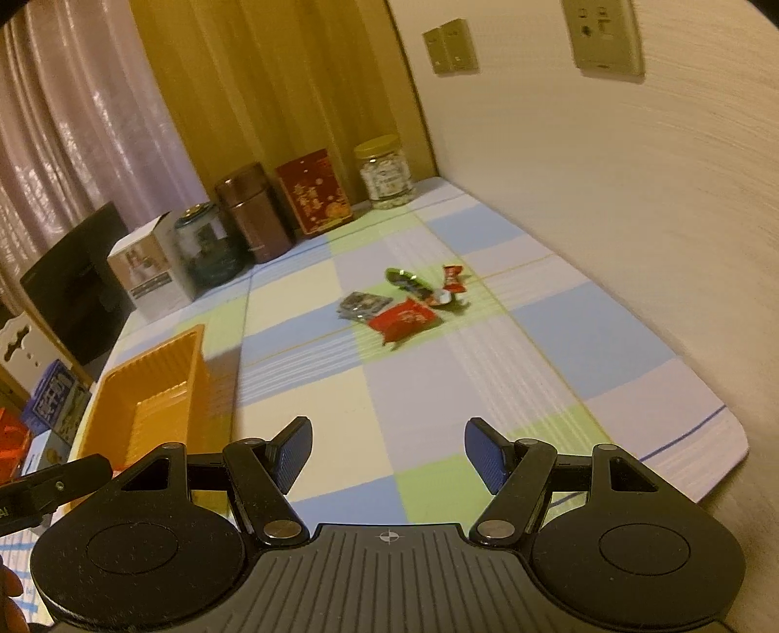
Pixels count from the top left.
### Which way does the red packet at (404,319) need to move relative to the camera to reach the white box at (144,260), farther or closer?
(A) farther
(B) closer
A

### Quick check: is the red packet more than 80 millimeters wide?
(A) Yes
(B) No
B

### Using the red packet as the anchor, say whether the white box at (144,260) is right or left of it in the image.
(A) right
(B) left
B

